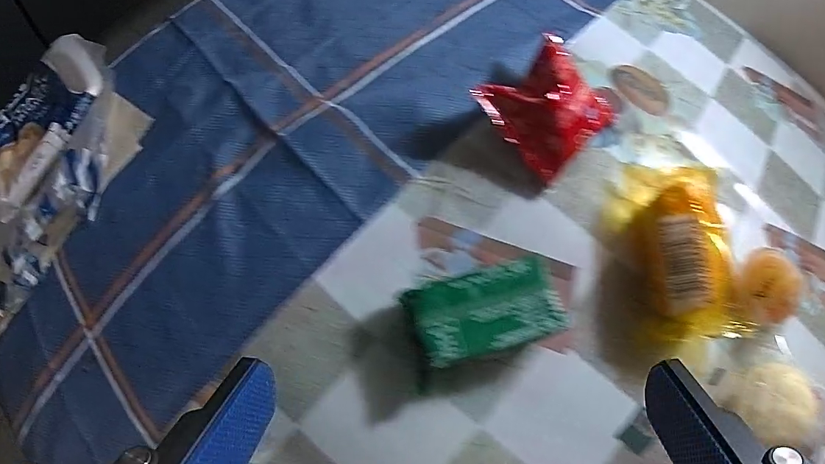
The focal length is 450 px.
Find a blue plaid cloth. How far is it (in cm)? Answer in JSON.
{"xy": [313, 79], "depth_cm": 28.2}
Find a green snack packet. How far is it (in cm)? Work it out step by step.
Pixel: (505, 306)
Endpoints: (414, 332), (556, 291)
Apparent span = √((556 - 414)² + (332 - 291)²) = 148 px
True span ≈ 6.9 cm
Distance = focal length × true span / apparent span = 450 × 6.9 / 148 = 21.0 cm
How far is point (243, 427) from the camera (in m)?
0.087
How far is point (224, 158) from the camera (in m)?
0.252
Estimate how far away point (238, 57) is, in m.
0.287
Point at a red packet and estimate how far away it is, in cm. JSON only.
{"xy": [555, 113], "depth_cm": 23.9}
